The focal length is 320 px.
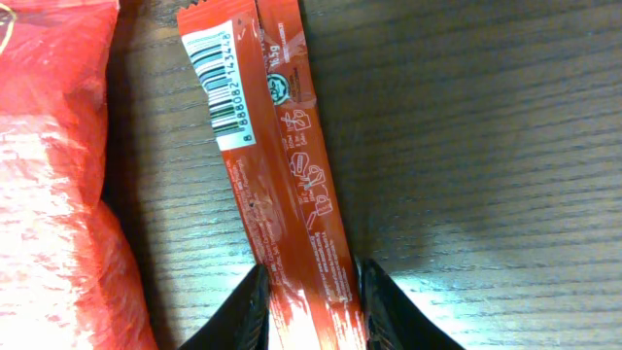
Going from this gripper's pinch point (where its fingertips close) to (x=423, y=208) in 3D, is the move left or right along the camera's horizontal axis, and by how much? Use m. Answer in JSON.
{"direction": "right", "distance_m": 0.034}

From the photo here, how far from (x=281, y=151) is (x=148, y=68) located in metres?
0.05

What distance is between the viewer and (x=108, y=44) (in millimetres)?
79

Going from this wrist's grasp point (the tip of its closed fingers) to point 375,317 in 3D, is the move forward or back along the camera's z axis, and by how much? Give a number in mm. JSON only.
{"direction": "back", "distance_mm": 21}

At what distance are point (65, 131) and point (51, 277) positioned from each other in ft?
0.12

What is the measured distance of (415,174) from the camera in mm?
90

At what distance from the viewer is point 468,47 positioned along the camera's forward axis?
3.18 inches

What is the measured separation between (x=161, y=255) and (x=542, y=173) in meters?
0.12

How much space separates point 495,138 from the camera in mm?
85

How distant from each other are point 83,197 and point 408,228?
0.09 m

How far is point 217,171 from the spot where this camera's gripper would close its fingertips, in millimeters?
45

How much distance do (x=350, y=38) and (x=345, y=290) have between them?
0.07 m

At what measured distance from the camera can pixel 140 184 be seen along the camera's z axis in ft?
0.34

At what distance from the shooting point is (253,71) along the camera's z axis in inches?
3.31

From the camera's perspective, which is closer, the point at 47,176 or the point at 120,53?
the point at 47,176

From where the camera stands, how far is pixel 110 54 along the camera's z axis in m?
0.10

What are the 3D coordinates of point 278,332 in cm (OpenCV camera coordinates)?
(-0.9, 5.1, 10.0)

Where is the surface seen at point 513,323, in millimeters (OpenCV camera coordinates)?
(63, 46, 95)

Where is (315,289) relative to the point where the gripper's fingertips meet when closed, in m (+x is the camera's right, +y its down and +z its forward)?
(0.002, 0.001, 0.002)

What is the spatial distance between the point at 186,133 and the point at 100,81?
2.6 cm

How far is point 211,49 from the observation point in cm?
8.5

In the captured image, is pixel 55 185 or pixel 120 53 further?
pixel 120 53

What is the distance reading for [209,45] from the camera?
84 mm

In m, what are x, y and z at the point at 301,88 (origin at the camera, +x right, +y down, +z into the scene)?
(-0.002, -0.023, 0.086)
